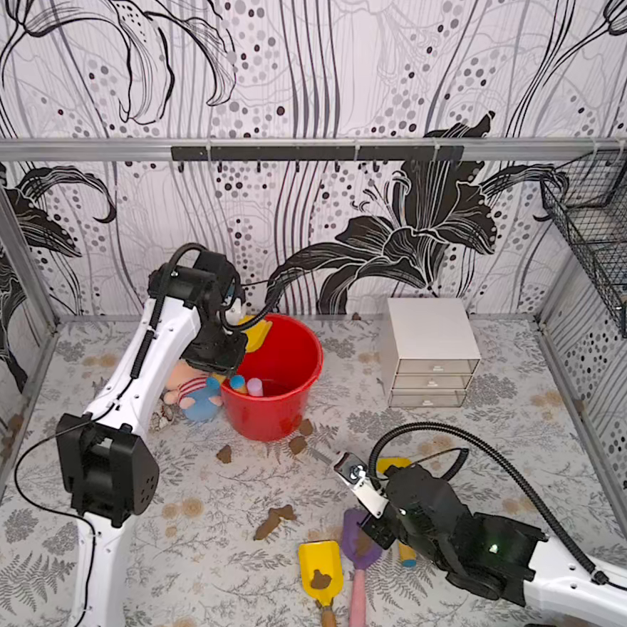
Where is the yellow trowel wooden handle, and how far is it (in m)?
(321, 562), 0.863 m
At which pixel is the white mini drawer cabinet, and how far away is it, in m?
(430, 354), 0.972 m
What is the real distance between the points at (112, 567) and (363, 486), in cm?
32.0
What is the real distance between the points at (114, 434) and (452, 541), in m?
0.385
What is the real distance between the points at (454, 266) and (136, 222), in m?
0.701
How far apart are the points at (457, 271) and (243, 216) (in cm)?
50.0
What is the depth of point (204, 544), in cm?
89.3
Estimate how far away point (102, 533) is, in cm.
60.1
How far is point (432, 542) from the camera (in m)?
0.588
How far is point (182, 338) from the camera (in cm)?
63.2
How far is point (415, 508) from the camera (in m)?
0.575
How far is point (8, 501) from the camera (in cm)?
95.4
